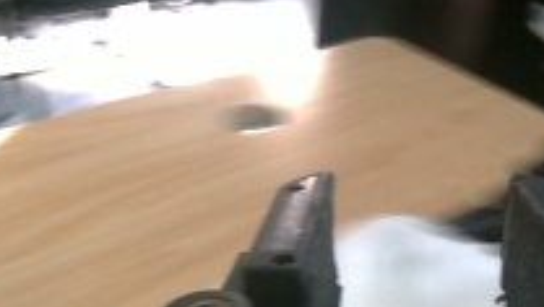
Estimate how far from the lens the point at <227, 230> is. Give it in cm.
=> I'd estimate 37.2 centimeters.
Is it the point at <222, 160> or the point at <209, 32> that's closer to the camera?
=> The closer one is the point at <222, 160>.
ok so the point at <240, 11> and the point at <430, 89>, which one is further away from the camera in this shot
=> It would be the point at <240, 11>.
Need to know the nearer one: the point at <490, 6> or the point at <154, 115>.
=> The nearer one is the point at <154, 115>.
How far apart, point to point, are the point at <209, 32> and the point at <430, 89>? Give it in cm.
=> Somewhere around 182.7 centimeters.
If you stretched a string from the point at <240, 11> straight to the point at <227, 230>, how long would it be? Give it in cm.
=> About 224.1 centimeters apart.
